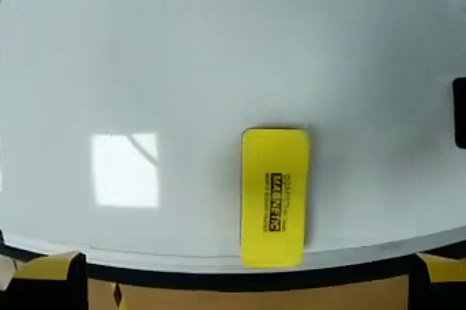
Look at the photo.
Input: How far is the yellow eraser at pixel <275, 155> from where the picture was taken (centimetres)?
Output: 20.6 centimetres
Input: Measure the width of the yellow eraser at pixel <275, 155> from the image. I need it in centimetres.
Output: 4.8 centimetres
